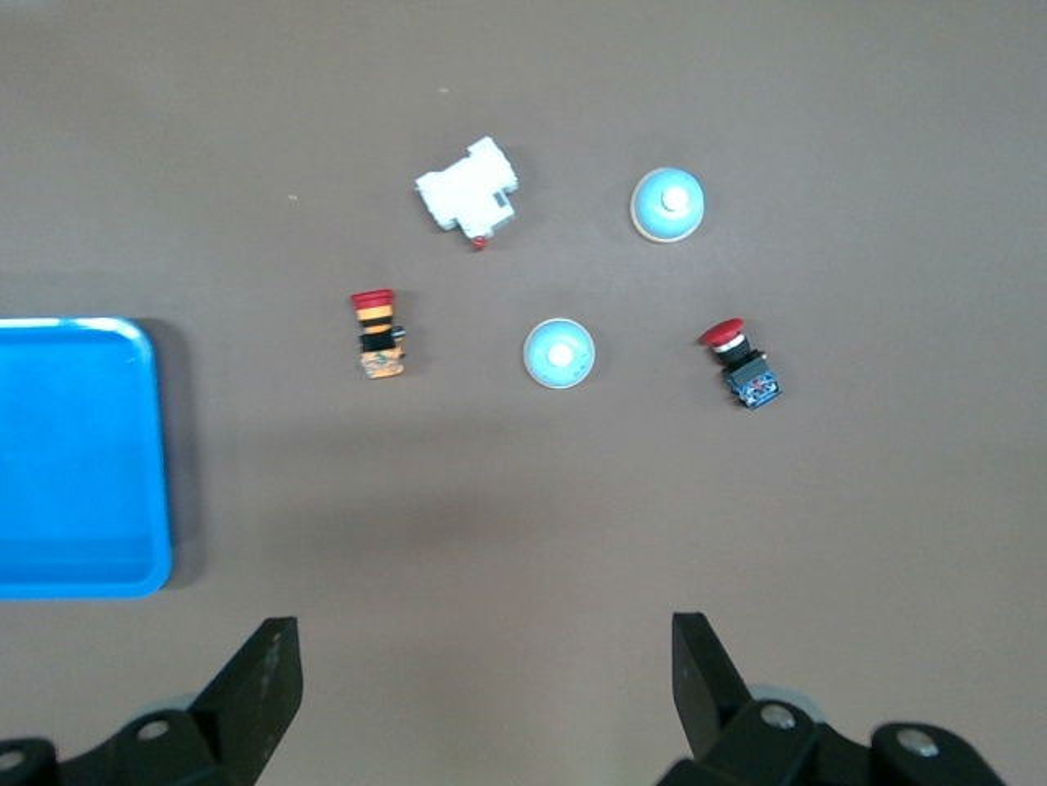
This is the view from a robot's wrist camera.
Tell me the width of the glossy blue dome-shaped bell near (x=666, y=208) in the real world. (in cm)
6.3
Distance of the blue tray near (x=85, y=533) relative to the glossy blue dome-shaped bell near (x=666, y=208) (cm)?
62.9
